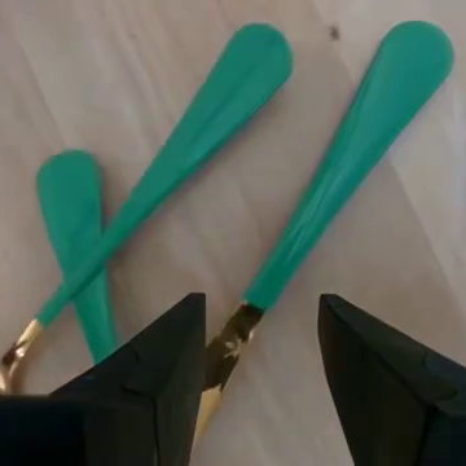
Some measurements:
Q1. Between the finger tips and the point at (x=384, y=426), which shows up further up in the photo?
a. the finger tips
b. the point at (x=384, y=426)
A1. a

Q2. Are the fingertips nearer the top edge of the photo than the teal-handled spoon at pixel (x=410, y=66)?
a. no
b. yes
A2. a

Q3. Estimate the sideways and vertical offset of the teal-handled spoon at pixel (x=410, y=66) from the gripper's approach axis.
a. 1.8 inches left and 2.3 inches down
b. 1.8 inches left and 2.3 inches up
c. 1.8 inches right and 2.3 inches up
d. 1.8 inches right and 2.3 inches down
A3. c

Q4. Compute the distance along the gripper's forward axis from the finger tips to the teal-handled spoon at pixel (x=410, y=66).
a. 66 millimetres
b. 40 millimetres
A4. b

